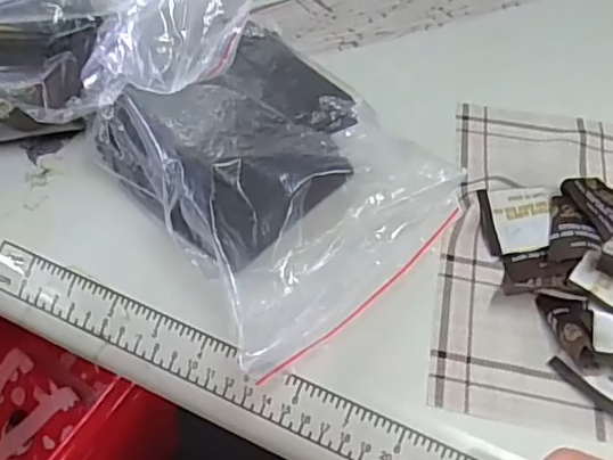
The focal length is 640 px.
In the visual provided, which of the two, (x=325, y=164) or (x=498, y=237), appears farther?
(x=498, y=237)

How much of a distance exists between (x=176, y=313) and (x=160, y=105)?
103 millimetres

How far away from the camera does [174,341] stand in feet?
1.011

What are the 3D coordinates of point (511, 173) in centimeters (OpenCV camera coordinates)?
(11.7, -3.2, 36.6)

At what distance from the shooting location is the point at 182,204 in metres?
0.292

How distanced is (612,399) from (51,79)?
32.2 cm

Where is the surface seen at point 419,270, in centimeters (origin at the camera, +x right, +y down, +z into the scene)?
(5.9, 2.1, 33.0)

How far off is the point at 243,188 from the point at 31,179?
137mm

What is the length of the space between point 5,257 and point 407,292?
0.206 m

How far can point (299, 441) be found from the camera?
0.295m

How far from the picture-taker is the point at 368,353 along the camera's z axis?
0.302 meters

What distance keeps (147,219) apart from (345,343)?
0.117m

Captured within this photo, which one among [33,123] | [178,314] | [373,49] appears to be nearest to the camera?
[178,314]

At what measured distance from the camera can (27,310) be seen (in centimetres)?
32.7

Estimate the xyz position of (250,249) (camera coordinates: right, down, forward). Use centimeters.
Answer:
(-2.5, 0.9, 28.6)

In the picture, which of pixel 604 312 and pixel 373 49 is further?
pixel 373 49

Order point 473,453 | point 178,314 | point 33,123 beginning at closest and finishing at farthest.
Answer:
point 473,453 → point 178,314 → point 33,123

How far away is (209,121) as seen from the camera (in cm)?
31.2

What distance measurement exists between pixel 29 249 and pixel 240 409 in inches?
5.32

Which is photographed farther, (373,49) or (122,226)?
(373,49)

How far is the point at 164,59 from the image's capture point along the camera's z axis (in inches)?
11.34

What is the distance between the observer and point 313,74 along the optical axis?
344mm

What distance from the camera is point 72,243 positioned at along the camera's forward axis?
0.325 metres
